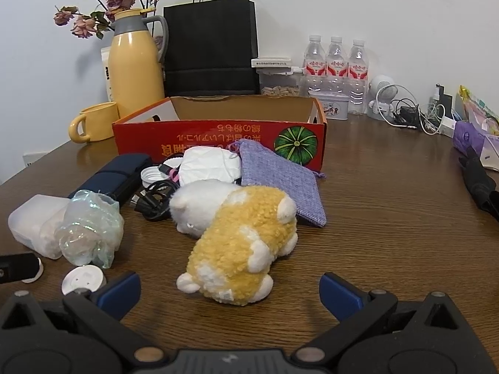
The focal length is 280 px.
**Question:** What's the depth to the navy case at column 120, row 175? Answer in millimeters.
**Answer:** about 328 mm

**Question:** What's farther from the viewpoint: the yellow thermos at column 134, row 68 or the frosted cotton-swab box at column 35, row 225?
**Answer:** the yellow thermos

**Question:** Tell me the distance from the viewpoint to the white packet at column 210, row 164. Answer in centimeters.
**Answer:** about 33.4 cm

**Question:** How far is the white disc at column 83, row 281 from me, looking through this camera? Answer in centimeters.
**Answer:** about 20.3 cm

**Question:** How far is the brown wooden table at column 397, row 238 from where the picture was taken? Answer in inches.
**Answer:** about 9.6 in

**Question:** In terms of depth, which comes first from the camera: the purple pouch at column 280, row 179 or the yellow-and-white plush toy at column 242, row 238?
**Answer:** the yellow-and-white plush toy

